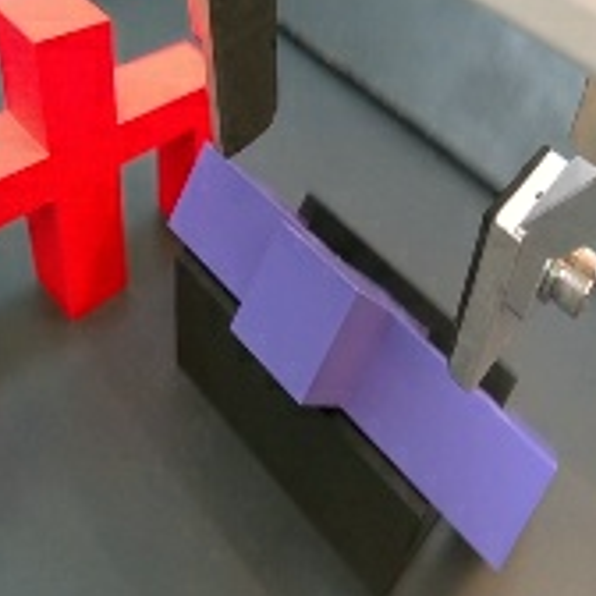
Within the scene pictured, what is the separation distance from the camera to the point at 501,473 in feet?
0.55

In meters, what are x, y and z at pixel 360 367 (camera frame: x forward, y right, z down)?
(0.186, 0.021, 0.018)

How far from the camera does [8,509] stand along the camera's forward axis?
0.20 meters

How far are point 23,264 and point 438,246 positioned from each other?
229 mm

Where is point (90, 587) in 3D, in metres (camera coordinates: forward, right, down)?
(0.192, -0.073, 0.076)

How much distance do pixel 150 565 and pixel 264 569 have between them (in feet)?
0.14

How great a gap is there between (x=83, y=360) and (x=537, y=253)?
0.20 meters

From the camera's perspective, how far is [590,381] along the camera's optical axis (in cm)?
29.3

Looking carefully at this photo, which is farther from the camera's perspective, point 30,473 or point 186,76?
point 186,76

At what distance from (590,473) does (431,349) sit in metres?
0.13

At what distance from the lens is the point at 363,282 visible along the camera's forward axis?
7.72 inches

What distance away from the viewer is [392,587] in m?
0.20

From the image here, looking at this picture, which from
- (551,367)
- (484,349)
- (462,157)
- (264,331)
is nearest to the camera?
(484,349)

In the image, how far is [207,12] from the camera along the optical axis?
142 millimetres

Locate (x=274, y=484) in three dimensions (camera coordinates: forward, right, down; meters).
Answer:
(0.228, -0.009, 0.058)

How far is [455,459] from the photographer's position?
0.17 metres

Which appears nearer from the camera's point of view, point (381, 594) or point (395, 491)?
point (395, 491)

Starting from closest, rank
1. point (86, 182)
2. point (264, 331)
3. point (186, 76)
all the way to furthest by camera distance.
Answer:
point (264, 331) < point (86, 182) < point (186, 76)

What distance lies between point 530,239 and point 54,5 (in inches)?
7.27

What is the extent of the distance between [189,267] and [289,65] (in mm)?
256

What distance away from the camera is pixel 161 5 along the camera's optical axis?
0.46 m

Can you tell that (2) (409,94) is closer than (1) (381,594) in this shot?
No

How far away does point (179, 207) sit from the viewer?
0.747 feet
